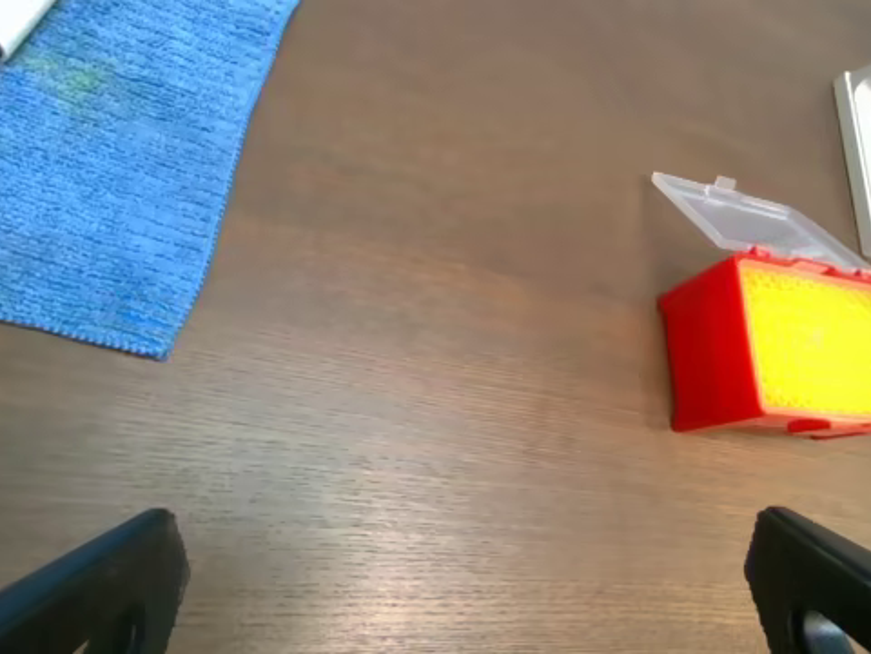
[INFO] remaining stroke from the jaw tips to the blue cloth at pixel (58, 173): 16 centimetres.
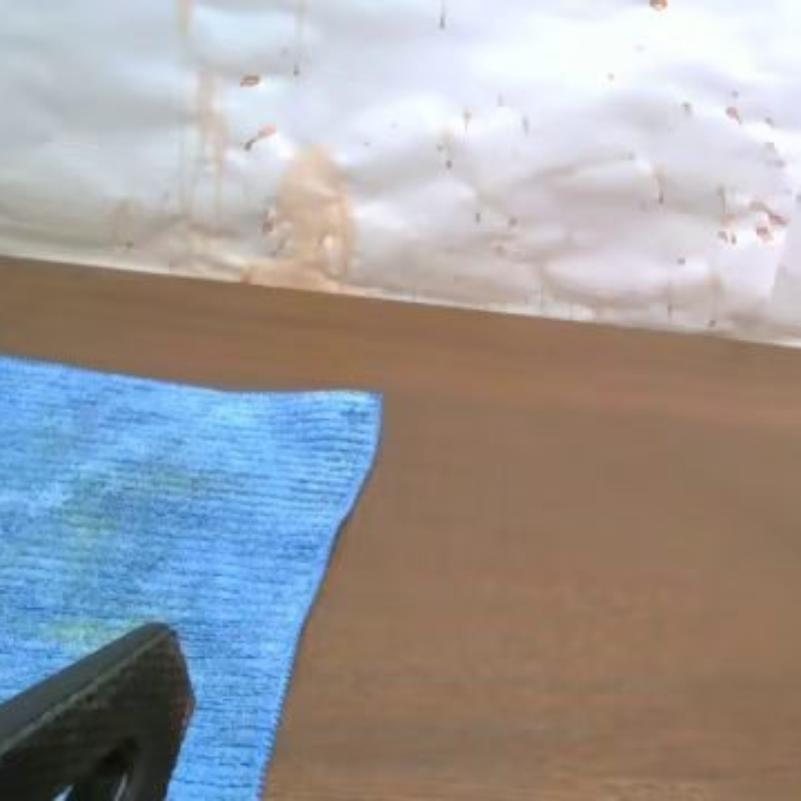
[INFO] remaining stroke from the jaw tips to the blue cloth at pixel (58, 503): 20 centimetres.
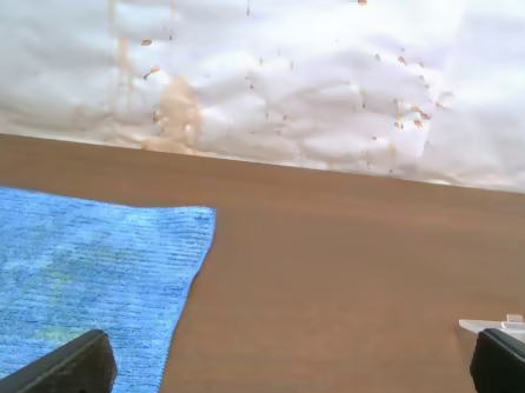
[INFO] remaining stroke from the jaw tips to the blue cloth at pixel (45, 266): 20 centimetres.
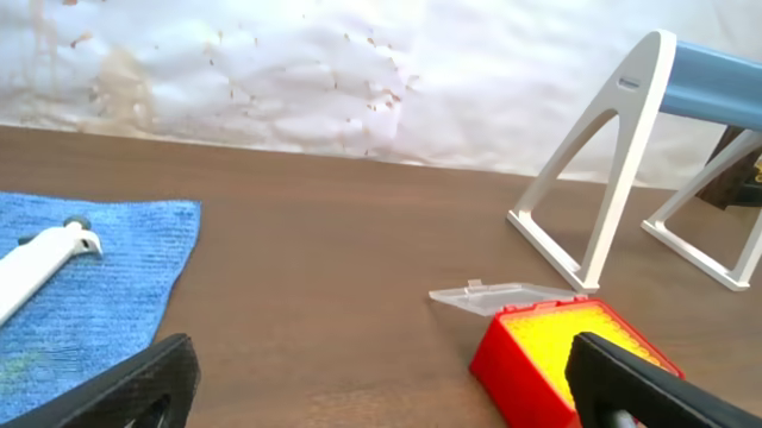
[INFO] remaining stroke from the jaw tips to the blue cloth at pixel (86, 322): 12 centimetres.
